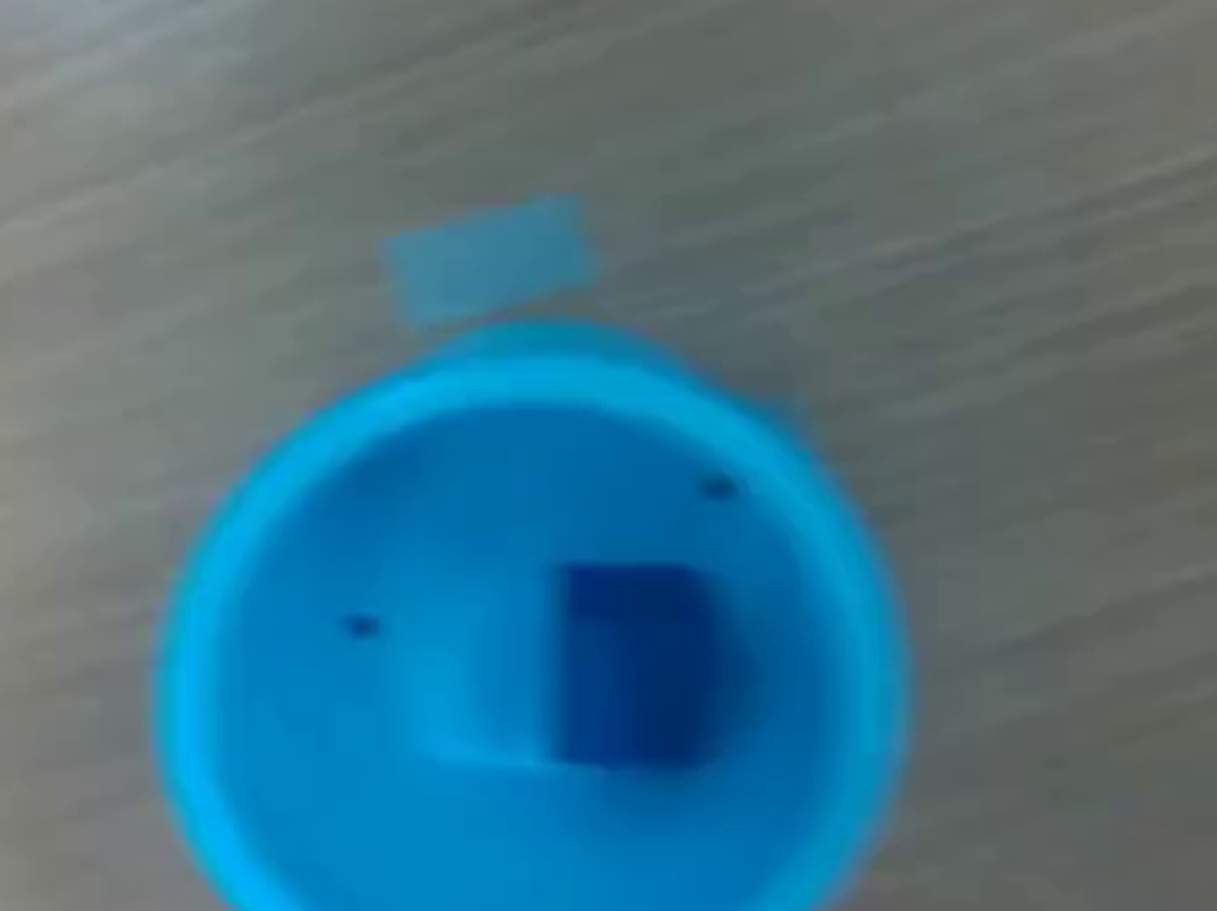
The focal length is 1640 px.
Operator: Is the blue cube at pixel 635,667 wider than 1.7 centimeters in width?
Options: No | Yes
Robot: Yes
Operator: Hey, how would you shift the blue cube at pixel 635,667 so it ends up where the light blue cup at pixel 533,691 is? Use the camera's left/right, up/down and forward/back.
Robot: 1.7 centimeters to the left, 0.8 centimeters down, 2.5 centimeters forward
